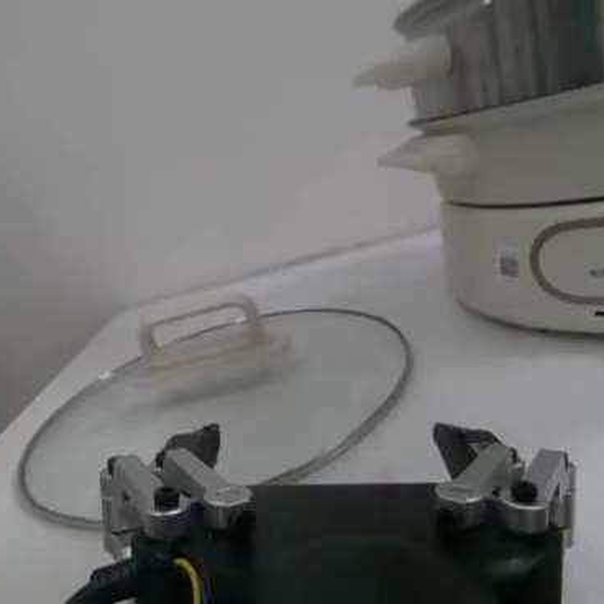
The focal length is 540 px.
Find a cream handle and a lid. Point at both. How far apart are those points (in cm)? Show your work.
Cream handle: at (253, 337), depth ≈ 41.0 cm
Lid: at (292, 376), depth ≈ 40.0 cm
Gap in the image plane ≈ 4.1 cm
Depth gap = 41.0 - 40.0 = 1.0 cm
Total distance = √(gap in the image plane² + depth gap²) = √(4.1² + 1.0²) = 4.2 cm
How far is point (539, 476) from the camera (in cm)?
16.3
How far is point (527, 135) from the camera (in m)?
0.30
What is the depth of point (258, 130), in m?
0.69
